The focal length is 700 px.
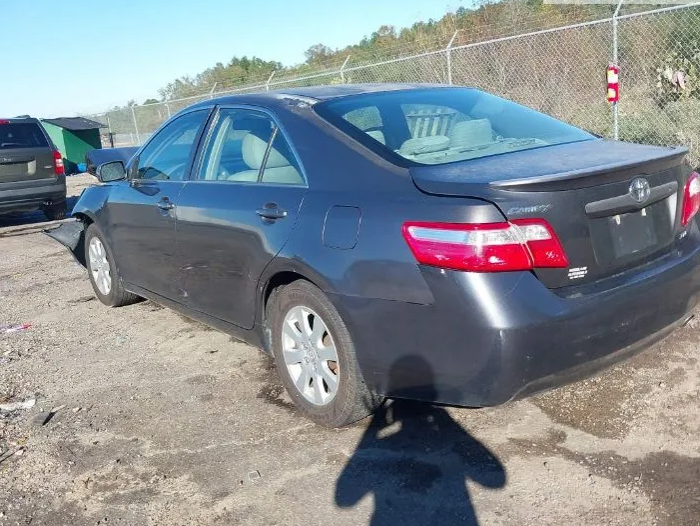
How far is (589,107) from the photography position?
1207cm

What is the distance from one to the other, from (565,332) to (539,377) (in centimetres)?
20

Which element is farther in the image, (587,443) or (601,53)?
(601,53)

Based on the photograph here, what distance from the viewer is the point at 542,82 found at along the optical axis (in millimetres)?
12616

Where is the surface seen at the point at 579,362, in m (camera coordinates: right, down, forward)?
(0.91, 0.39, 2.76)

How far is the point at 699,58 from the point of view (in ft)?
37.1

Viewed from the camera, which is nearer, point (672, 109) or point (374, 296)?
point (374, 296)

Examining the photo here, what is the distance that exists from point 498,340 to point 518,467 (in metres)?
0.68

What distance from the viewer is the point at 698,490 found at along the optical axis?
8.66ft

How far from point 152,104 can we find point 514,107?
800 inches

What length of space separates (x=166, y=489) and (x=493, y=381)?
4.86 feet

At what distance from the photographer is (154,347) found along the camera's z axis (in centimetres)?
482

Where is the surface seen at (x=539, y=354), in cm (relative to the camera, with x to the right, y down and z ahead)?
(72, 35, 264)

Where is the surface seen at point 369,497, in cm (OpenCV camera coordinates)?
(8, 94, 280)

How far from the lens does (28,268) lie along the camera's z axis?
25.9ft

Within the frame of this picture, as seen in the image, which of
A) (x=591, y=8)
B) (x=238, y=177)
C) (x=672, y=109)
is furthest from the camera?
(x=591, y=8)

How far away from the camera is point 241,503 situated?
2848 mm

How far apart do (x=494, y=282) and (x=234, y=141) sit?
203cm

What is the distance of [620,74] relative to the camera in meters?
11.8

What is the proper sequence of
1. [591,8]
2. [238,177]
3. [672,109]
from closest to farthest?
[238,177], [672,109], [591,8]

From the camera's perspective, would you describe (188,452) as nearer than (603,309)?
No

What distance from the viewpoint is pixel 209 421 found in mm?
3615

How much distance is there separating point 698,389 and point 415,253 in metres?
1.81
